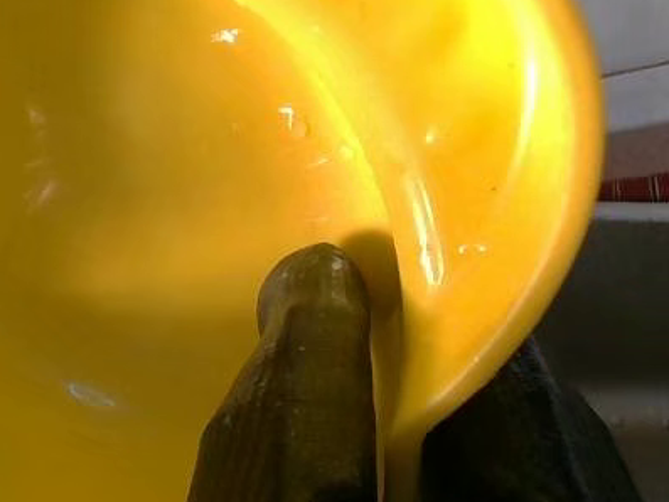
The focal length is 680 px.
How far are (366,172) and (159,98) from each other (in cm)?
3.8

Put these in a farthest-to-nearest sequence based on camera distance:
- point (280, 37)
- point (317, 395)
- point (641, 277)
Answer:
point (641, 277) > point (280, 37) > point (317, 395)

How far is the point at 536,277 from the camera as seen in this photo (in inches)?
2.40

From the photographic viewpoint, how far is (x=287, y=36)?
3.49 inches

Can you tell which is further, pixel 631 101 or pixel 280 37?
pixel 631 101

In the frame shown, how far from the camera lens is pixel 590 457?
6.2 cm

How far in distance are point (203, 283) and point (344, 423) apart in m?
0.064

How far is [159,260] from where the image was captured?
0.121 metres

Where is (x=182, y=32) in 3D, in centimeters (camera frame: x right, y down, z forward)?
(-2.3, -3.3, 9.9)

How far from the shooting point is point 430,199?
72mm

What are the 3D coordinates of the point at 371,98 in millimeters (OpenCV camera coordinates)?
(4, -18, 79)

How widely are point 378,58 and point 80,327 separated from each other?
8.5 cm

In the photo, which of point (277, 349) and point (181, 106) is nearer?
point (277, 349)

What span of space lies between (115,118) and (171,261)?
0.027 metres

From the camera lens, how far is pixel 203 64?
0.102m

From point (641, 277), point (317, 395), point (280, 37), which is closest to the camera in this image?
point (317, 395)

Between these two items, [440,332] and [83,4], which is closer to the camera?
[440,332]

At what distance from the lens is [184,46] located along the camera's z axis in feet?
0.331

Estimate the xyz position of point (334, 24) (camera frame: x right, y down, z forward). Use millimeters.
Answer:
(0, -25, 75)

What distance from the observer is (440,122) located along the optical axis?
2.71 inches

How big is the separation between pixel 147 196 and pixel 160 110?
0.016 metres

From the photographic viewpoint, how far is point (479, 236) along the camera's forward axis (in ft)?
0.217

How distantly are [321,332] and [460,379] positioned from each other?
0.57 inches
